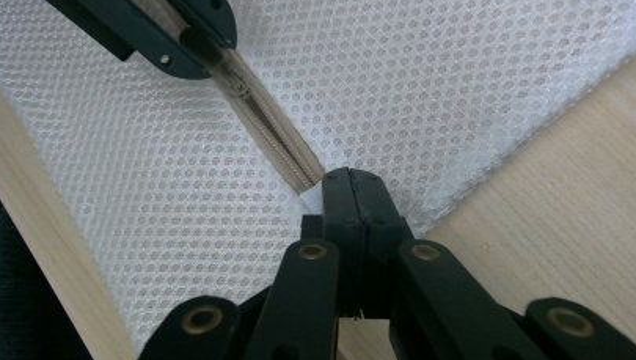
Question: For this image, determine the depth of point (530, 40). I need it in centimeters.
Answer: 10.6

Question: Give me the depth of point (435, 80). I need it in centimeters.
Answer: 11.0

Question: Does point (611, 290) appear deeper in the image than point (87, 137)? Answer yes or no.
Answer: no

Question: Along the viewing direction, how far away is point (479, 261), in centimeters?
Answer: 10.5

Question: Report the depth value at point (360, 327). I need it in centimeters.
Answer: 10.8

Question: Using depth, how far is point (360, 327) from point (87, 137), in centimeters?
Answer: 12.2

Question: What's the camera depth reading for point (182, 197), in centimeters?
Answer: 12.1

